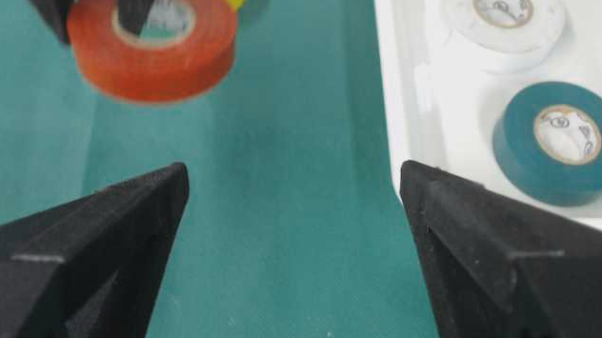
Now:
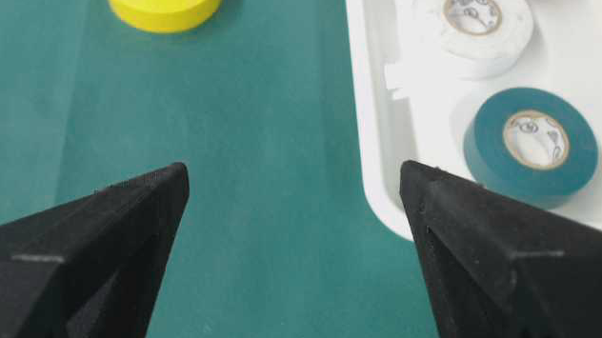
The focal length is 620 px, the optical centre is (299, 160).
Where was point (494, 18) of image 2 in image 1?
[525, 11]
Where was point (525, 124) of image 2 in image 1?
[556, 118]
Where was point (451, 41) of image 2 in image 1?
[480, 33]
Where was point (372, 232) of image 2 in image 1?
[400, 226]
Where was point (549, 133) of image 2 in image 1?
[580, 128]
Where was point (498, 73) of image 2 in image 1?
[529, 67]
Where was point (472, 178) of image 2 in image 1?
[502, 173]
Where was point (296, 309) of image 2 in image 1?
[322, 303]
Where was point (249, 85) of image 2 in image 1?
[274, 78]
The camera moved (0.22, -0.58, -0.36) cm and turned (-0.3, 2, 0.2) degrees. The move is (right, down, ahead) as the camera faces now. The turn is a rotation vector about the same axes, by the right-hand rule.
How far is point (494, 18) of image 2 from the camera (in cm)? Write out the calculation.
Same point in image 1: (525, 11)
Lens distortion: small
Without the rotation = (525, 11) rotated by (0.3, -2, -0.2) degrees = (501, 9)
Shift in y = 9 − 18 = -9 px, too small to triangulate
Depth by eye ≈ 38.8 cm
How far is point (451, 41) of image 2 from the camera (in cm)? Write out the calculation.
Same point in image 1: (480, 33)
Lens distortion: small
Without the rotation = (480, 33) rotated by (0.3, -2, -0.2) degrees = (456, 30)
Shift in y = 30 − 41 = -11 px
Pixels from centre = 30 − 160 = -130 px
Depth = (focal length × move down − pixels from centre × move ahead) ÷ shift = (620 × (-0.58) − (-130) × (-0.36)) ÷ (-11) = (-359.6 − 46.8) ÷ (-11) = -406.4 ÷ (-11) = 36.9 cm
